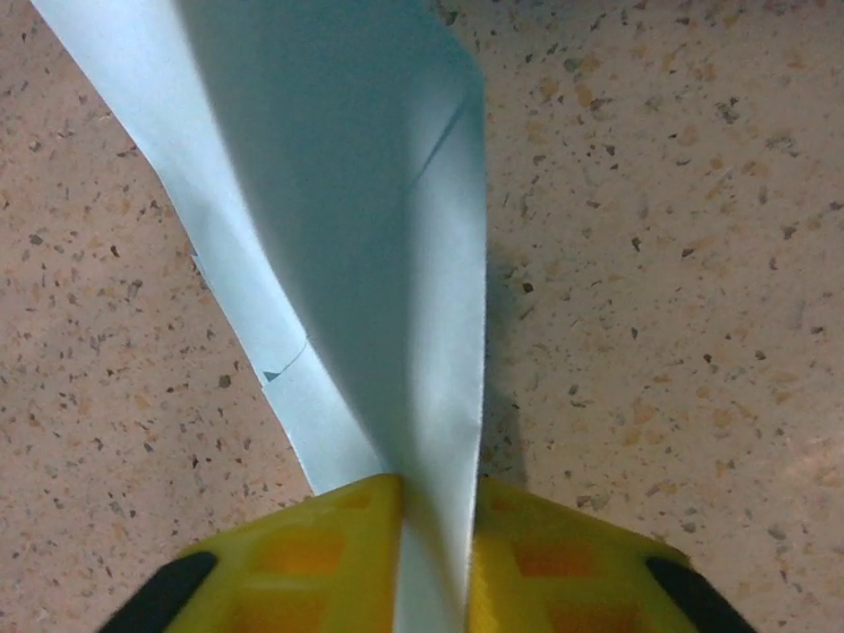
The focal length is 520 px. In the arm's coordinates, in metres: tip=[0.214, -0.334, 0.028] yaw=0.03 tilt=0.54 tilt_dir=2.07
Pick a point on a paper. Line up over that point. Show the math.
Paper: pixel (309, 131)
Going straight down, the gripper lands at: (428, 504)
Offset right in the picture ≈ -0.032 m
Offset up in the picture ≈ 0.076 m
Picture right, in the arm's axes = (cos(yaw), sin(yaw)) = (cos(0.03), sin(0.03)) = (1.000, 0.030)
Picture up, in the arm's axes = (-sin(yaw), cos(yaw)) = (-0.030, 1.000)
Move = offset right × picture right + offset up × picture up = -0.032 × (1.000, 0.030) + 0.076 × (-0.030, 1.000) = (-0.034, 0.075) m
New position = tip + move = (0.214, -0.334) + (-0.034, 0.075) = (0.180, -0.259) m
Length of the move = √((-0.034)² + 0.075²) = 0.082 m
Lined up before the move (within 0.02 m)? 0.082 ≥ 0.02, so no
